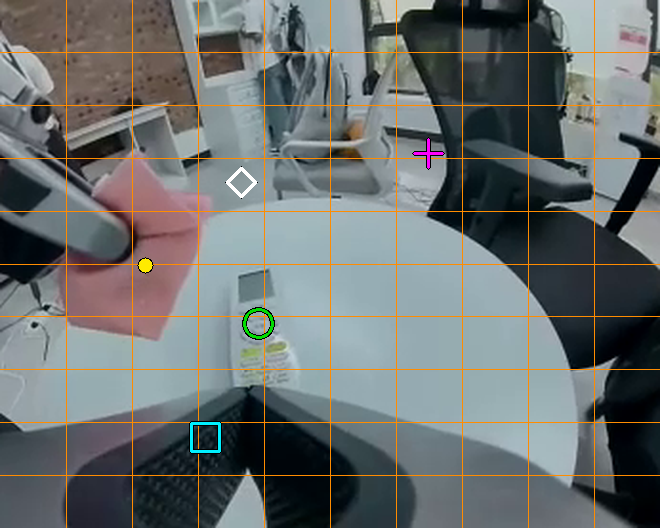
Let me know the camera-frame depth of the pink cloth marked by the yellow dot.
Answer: 13.2 centimetres from the camera.
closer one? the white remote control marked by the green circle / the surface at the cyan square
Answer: The surface at the cyan square is the nearer one.
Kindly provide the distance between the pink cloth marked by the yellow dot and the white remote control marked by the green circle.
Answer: Roughly 12.3 centimetres.
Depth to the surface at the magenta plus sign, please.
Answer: 269.1 centimetres, roughly.
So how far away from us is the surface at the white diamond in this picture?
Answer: It's 239.5 centimetres away.
